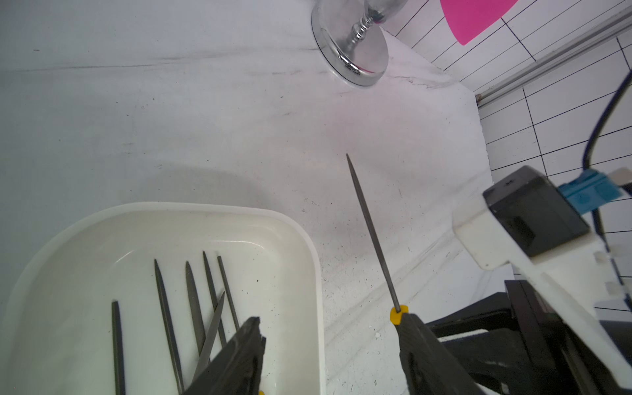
closest to lens, the surface at (x=145, y=39) or the surface at (x=88, y=257): The surface at (x=88, y=257).
the surface at (x=179, y=201) to the surface at (x=134, y=14) dist: 17.8 cm.
the surface at (x=179, y=201) camera distance: 20.3 cm.
farther object (the surface at (x=307, y=199) | the surface at (x=236, y=344)): The surface at (x=307, y=199).
the surface at (x=134, y=14) depth: 21.6 cm.
